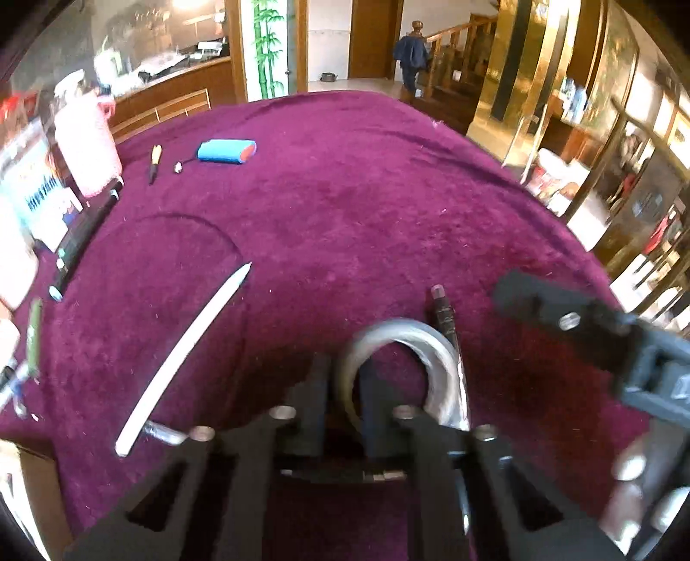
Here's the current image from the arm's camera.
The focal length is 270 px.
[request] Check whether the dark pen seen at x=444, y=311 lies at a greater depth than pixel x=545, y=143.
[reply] Nope
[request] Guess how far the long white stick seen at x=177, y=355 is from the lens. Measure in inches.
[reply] Somewhere near 4.9 inches.
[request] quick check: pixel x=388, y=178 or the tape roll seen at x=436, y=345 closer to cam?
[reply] Going with the tape roll seen at x=436, y=345.
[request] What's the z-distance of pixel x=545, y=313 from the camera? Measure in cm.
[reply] Depth: 7.4 centimeters.
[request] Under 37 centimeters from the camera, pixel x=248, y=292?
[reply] Yep
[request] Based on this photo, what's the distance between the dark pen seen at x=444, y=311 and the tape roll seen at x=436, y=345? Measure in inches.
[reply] It comes to 1.2 inches.
